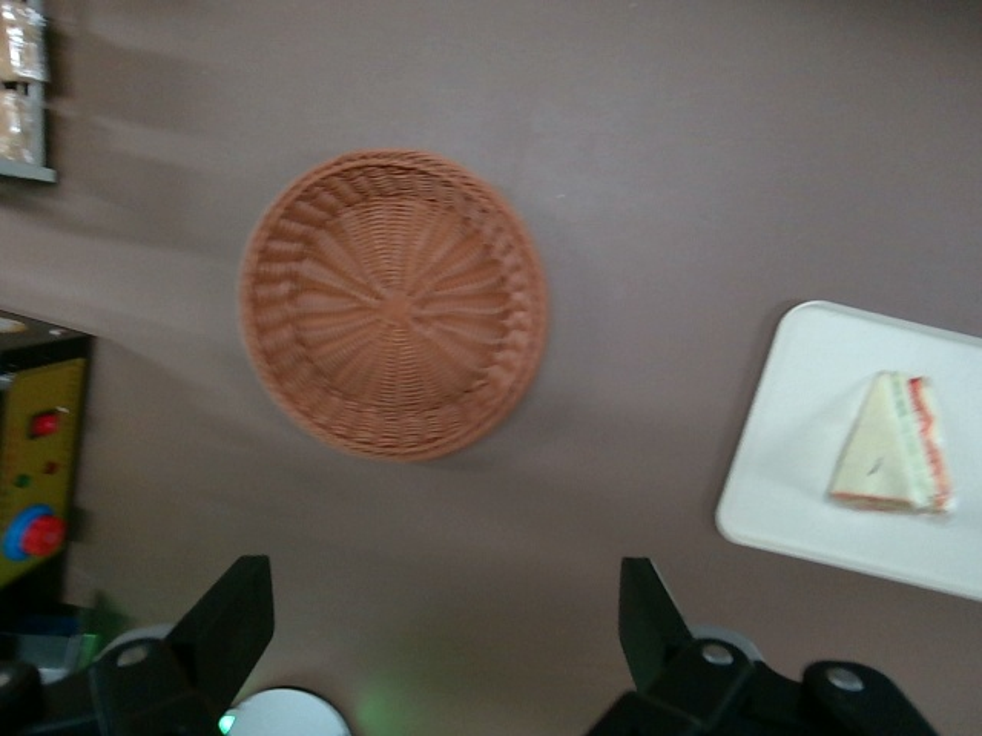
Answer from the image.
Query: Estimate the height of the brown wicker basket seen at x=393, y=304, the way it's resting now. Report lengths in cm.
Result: 5.8
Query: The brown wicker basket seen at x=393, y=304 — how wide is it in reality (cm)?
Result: 28.9
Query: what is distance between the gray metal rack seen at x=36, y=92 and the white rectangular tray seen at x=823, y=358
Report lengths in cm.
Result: 80.7
